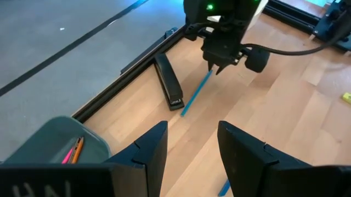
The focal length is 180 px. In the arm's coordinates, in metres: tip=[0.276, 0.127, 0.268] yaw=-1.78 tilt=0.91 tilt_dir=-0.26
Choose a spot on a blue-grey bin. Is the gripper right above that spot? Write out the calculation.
Blue-grey bin: pixel (49, 136)
Where the gripper would land: (174, 186)
Error right in the image ~ -0.238 m
Error up in the image ~ 0.078 m
Image right, in the arm's axes = (cos(yaw), sin(yaw)) = (cos(-1.78), sin(-1.78)) = (-0.208, -0.978)
Image up, in the arm's axes = (-sin(yaw), cos(yaw)) = (0.978, -0.208)
Move = error right * image right + error up * image up = -0.238 * (-0.208, -0.978) + 0.078 * (0.978, -0.208) = (0.126, 0.217) m
New position = tip + move = (0.276, 0.127) + (0.126, 0.217) = (0.402, 0.344) m
Distance to move = sqrt(0.126**2 + 0.217**2) = 0.251 m
Lined up (within 0.02 m)? 0.251 >= 0.02, so no
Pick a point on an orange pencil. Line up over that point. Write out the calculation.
Orange pencil: pixel (78, 149)
Where the gripper would land: (174, 186)
Error right in the image ~ -0.198 m
Error up in the image ~ 0.066 m
Image right, in the arm's axes = (cos(yaw), sin(yaw)) = (cos(-1.78), sin(-1.78)) = (-0.208, -0.978)
Image up, in the arm's axes = (-sin(yaw), cos(yaw)) = (0.978, -0.208)
Move = error right * image right + error up * image up = -0.198 * (-0.208, -0.978) + 0.066 * (0.978, -0.208) = (0.106, 0.180) m
New position = tip + move = (0.276, 0.127) + (0.106, 0.180) = (0.382, 0.307) m
Distance to move = sqrt(0.106**2 + 0.180**2) = 0.209 m
Lined up already (within 0.02 m)? 0.209 >= 0.02, so no
